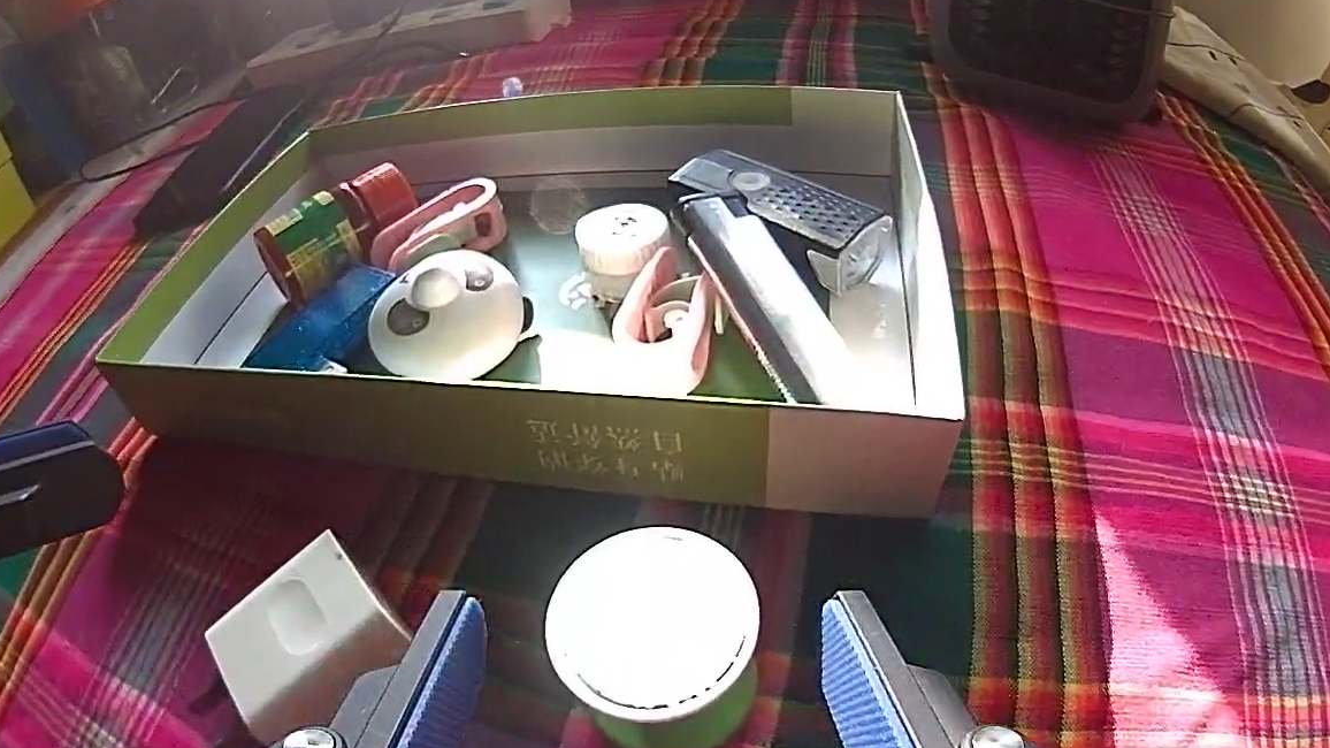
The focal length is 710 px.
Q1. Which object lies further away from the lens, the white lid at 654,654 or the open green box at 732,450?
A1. The open green box.

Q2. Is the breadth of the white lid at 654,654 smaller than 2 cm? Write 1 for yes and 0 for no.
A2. 0

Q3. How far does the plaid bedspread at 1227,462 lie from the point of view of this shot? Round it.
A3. 14 cm.

